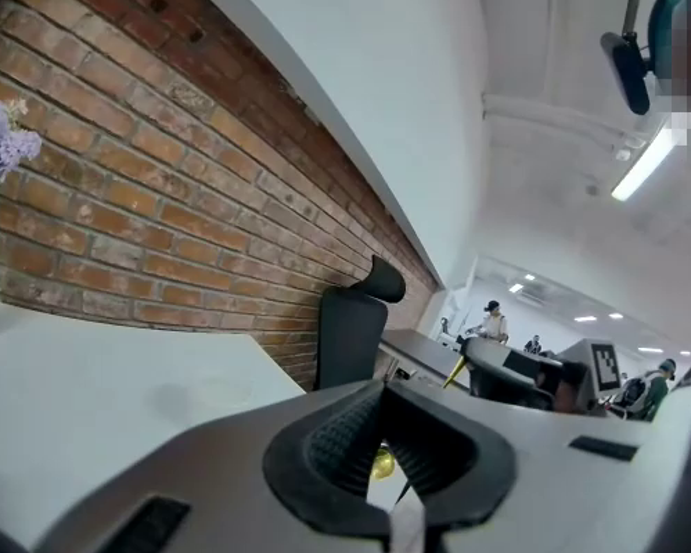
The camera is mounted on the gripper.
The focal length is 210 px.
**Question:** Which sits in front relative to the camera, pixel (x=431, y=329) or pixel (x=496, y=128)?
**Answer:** Pixel (x=496, y=128).

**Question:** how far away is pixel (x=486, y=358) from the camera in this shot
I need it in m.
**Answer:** ~0.17 m.

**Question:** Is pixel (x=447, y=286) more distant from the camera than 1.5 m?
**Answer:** Yes.

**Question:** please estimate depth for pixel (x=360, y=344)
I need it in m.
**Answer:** ~0.99 m.

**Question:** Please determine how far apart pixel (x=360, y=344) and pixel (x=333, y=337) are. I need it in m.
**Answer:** ~0.21 m.

